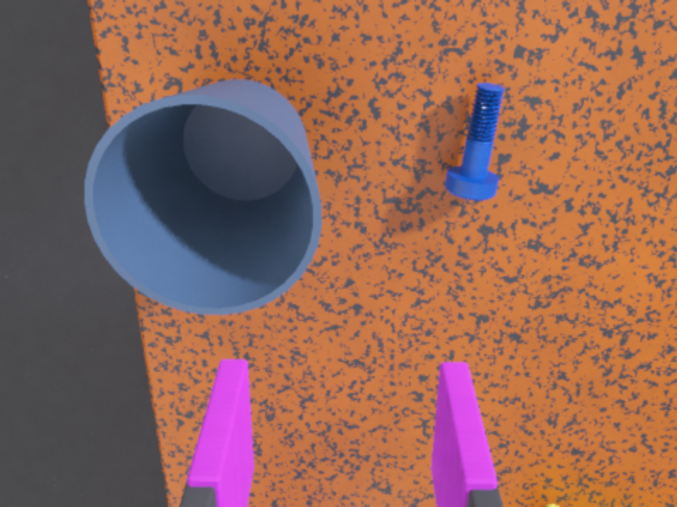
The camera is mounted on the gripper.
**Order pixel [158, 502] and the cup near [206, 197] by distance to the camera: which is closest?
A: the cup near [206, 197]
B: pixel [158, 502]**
A: the cup near [206, 197]

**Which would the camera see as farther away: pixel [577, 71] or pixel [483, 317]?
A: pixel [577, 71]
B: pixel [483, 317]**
B: pixel [483, 317]

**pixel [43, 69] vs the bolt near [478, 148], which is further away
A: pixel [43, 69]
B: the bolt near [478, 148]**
A: pixel [43, 69]

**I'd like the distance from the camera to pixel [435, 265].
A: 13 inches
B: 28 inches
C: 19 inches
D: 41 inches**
A: 13 inches

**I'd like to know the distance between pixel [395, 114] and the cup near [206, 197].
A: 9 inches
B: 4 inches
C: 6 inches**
B: 4 inches

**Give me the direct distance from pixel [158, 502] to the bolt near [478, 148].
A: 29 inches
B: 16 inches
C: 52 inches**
C: 52 inches

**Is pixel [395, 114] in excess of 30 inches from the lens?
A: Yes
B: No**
B: No

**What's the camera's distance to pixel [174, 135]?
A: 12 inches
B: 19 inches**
A: 12 inches

